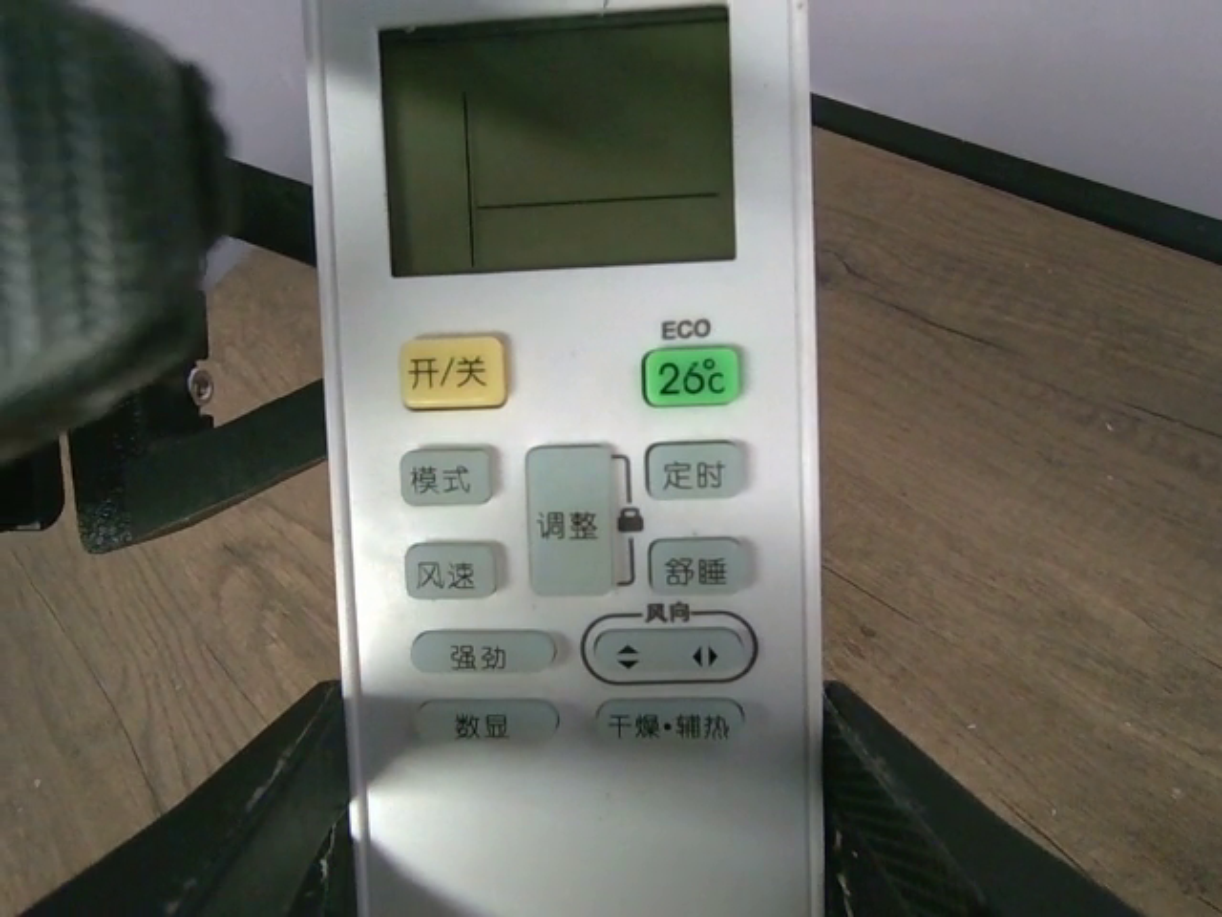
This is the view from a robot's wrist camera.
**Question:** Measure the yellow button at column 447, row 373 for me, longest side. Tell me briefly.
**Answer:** The estimated length of the yellow button at column 447, row 373 is 1.2 cm.

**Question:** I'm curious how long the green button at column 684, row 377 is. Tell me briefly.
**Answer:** Taking its longest dimension, the green button at column 684, row 377 measures about 1.0 cm.

